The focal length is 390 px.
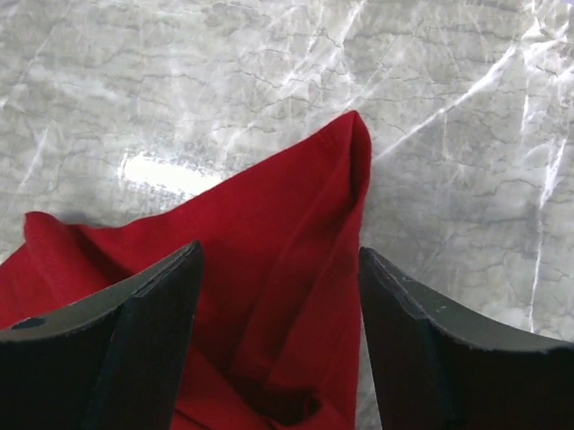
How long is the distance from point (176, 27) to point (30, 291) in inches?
4.97

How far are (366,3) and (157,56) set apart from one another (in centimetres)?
9.3

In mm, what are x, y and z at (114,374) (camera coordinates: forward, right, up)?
(80, -35, -33)

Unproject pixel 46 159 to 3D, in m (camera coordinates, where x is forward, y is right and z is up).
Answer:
(0.165, -0.102, 0.024)

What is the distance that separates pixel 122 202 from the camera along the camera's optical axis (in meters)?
0.167

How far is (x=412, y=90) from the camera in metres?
0.167

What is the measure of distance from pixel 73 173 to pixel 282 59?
10.1 centimetres

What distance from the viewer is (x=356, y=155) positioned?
6.41 inches

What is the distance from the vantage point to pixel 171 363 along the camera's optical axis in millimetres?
115

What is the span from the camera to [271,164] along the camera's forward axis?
0.164 m

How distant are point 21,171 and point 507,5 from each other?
0.727 feet

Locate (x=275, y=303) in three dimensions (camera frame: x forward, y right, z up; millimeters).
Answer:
(162, -5, -37)

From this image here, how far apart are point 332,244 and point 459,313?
0.267ft

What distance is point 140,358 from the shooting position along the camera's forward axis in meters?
0.093

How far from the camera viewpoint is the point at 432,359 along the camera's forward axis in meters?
0.070

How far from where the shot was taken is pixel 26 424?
6.0cm

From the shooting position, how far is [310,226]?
162 millimetres

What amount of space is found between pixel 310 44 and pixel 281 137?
4.2cm
